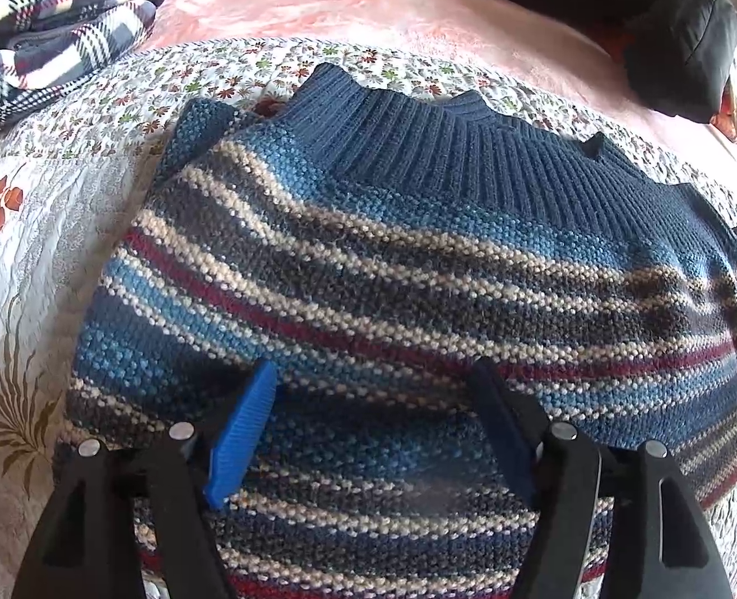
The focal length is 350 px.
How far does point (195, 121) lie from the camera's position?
0.155 m

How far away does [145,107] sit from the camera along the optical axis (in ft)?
0.623

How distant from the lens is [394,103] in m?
0.178

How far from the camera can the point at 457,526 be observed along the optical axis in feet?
0.331

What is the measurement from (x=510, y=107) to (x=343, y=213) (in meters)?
0.193

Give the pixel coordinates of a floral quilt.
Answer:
(35,224)

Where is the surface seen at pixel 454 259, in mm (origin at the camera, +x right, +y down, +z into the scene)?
(35, -16, 136)

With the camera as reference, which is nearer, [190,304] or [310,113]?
[190,304]

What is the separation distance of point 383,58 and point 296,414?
273 mm

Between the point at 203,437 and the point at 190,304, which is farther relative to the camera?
the point at 190,304

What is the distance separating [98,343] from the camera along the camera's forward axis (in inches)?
3.72

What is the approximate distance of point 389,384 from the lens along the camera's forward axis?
0.117 meters

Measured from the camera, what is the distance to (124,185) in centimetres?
16.7

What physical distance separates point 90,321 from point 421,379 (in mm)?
123

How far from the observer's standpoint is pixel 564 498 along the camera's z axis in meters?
0.052

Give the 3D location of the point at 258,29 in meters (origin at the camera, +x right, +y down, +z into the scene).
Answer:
(-0.113, -0.268, 0.254)

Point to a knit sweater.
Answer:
(399, 276)

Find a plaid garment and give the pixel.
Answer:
(46, 38)

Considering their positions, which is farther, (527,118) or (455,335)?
(527,118)

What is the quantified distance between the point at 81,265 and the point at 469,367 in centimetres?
20.9
